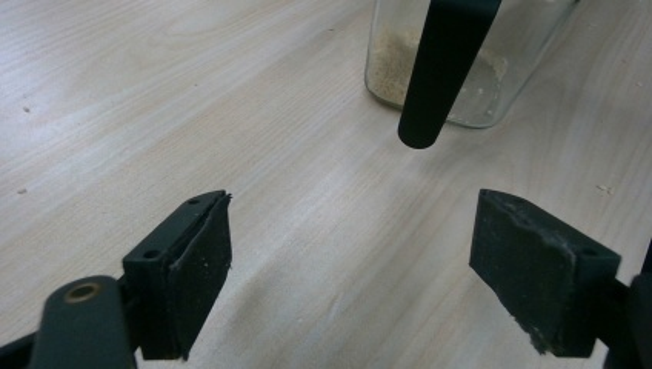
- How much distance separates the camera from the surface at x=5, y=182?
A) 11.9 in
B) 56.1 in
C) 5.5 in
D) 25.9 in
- C
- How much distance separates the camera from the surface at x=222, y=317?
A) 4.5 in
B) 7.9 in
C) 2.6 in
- A
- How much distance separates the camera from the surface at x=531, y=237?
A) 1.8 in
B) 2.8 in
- B
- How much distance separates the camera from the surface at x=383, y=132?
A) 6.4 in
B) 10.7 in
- A
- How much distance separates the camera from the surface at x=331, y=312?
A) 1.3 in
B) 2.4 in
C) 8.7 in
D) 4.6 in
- D
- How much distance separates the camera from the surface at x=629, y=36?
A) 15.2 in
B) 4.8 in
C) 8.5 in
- C
